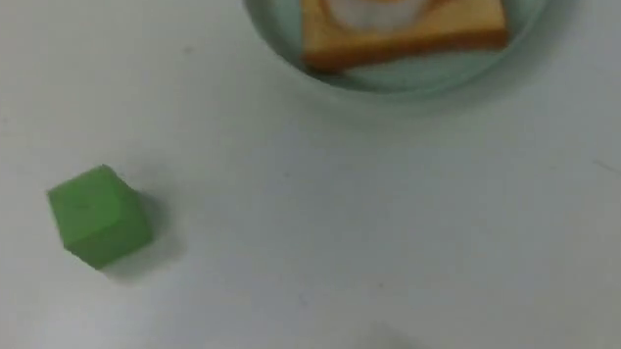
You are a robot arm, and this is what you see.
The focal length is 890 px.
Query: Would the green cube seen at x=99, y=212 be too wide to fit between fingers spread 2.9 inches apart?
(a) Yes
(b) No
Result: b
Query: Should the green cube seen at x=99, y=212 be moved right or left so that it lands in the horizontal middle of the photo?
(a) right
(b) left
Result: a
